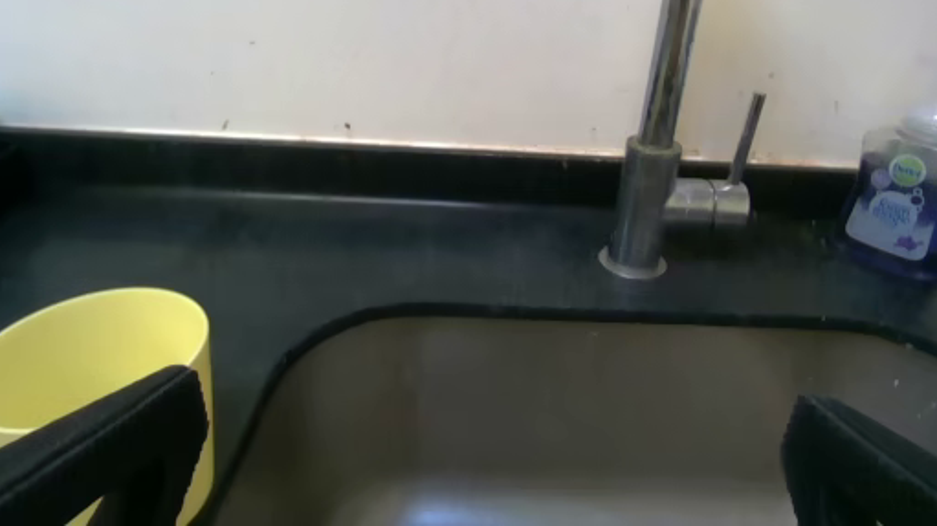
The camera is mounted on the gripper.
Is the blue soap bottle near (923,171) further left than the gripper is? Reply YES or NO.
NO

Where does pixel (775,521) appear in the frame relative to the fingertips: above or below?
below

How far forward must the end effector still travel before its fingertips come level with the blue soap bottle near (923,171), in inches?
12.5 in

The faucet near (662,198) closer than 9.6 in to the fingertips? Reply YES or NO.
NO

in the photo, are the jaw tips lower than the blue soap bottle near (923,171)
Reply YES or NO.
YES

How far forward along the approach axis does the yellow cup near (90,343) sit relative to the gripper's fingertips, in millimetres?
117 mm

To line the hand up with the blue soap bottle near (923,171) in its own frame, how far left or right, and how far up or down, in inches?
11.7 in right and 4.1 in down

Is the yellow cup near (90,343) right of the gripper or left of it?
left

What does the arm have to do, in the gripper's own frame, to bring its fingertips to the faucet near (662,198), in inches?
4.3 in right, 4.5 in down and 11.5 in forward

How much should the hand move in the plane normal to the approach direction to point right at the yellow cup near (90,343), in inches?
6.7 in left and 3.6 in down

